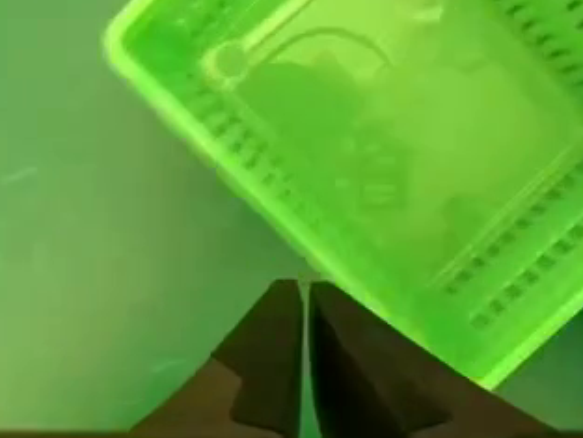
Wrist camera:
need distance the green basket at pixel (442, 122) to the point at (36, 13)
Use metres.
0.16 metres
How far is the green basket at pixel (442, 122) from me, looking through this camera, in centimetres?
23 centimetres
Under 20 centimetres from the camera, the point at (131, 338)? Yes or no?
no
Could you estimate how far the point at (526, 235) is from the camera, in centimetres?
22 centimetres
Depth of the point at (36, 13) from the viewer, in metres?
0.22 metres
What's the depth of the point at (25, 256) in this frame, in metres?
0.24 metres
